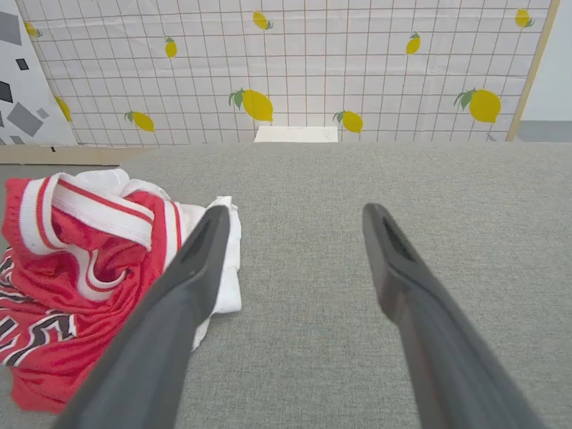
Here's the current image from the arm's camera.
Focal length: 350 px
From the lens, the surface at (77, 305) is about 21cm away.
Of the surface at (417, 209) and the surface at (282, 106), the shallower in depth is the surface at (417, 209).
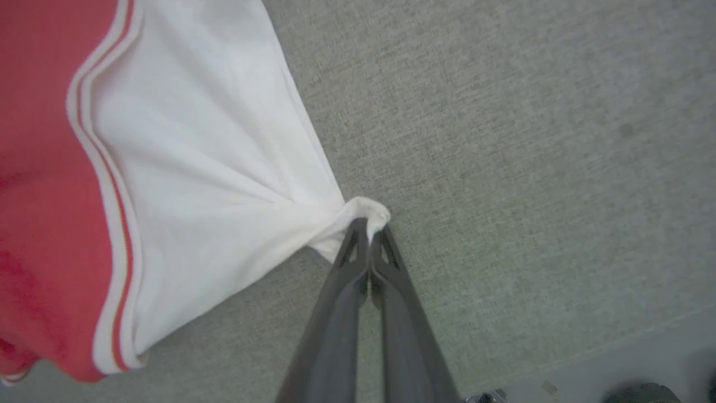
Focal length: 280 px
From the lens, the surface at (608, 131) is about 10cm away.
